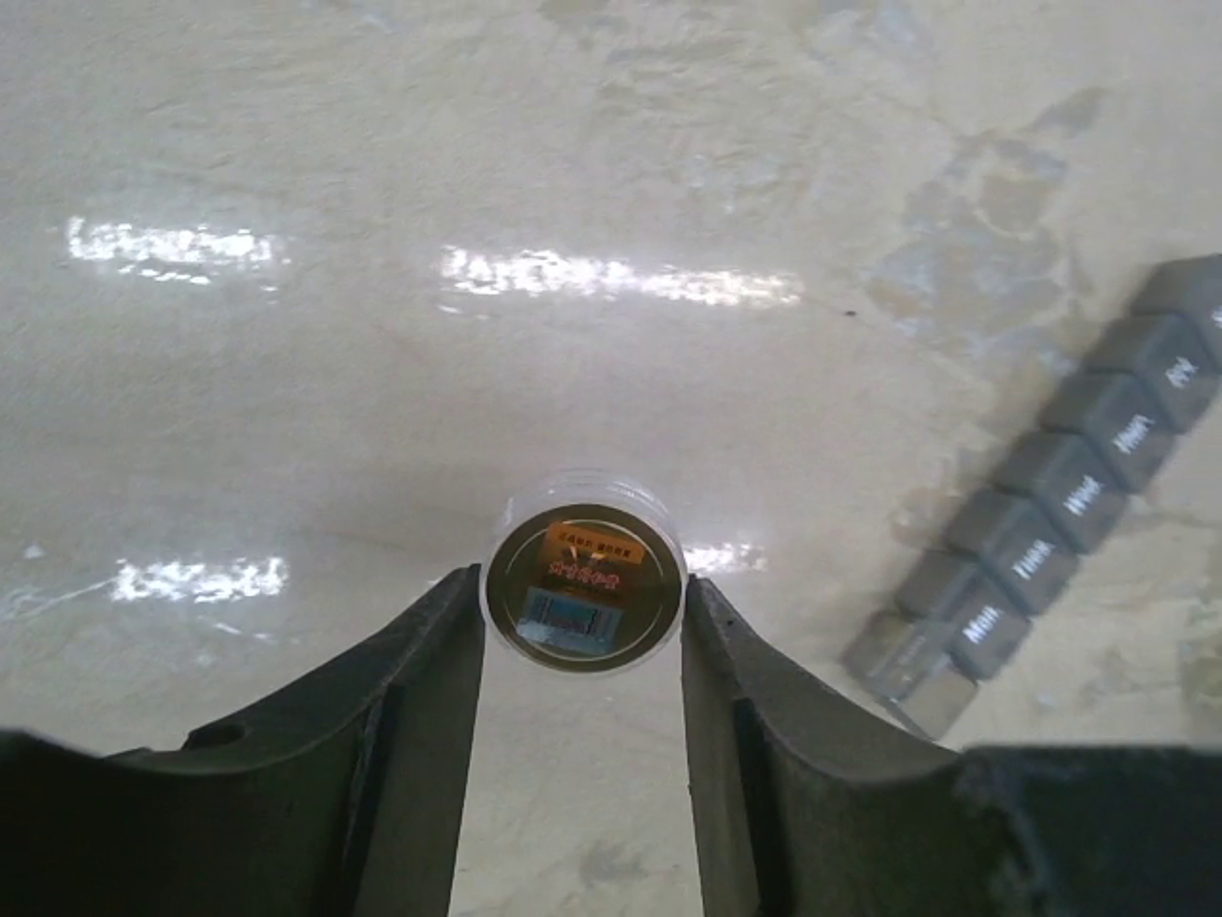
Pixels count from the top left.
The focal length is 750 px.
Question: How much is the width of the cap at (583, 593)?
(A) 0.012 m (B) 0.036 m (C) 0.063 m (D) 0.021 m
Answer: (B)

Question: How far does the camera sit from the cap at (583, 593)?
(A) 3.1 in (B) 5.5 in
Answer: (B)

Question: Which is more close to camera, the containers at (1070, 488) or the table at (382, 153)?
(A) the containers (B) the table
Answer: (B)

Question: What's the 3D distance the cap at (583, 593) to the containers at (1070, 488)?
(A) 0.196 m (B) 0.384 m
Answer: (A)

